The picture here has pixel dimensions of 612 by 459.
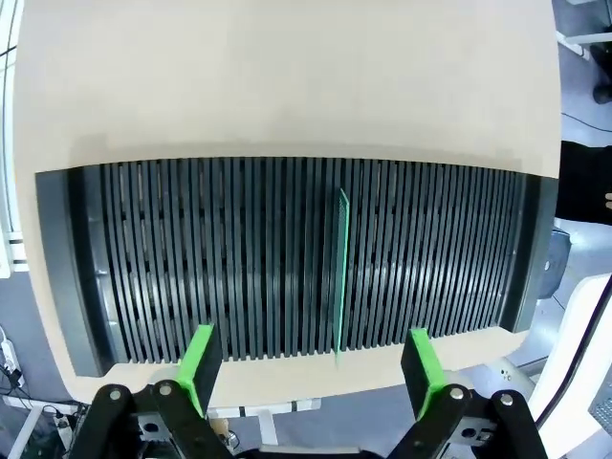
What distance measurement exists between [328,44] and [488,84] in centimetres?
17.6

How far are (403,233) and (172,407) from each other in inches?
9.93

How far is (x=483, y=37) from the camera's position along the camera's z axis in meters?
0.28

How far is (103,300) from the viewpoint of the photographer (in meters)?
0.25

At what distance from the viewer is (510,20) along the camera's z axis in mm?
282

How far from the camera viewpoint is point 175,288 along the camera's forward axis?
0.27m

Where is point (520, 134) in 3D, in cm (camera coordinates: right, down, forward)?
(24.2, -11.8, 32.1)

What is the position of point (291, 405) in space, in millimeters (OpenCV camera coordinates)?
(-70, 770, 1449)

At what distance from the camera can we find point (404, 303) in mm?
317

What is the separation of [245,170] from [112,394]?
196mm

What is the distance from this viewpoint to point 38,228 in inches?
9.65

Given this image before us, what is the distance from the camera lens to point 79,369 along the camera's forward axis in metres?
0.24

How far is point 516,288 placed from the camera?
331 millimetres

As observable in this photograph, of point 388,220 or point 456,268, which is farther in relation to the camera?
point 456,268

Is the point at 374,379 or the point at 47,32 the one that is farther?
the point at 374,379

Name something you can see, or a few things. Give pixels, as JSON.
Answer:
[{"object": "thin board", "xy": [342, 268]}]

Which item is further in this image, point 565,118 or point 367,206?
point 565,118

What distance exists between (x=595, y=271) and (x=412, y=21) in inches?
87.72
